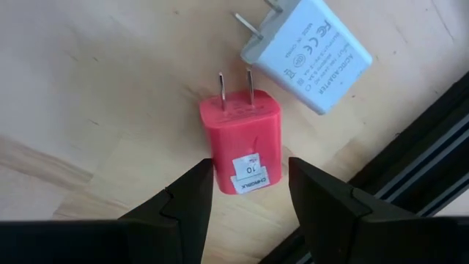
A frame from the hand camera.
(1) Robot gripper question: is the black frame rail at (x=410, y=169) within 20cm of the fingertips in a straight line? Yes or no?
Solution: yes
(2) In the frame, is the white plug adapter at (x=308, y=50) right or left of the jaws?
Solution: right
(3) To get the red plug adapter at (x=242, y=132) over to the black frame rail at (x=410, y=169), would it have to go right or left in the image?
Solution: right
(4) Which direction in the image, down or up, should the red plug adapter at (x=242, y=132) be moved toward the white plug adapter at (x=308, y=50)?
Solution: up
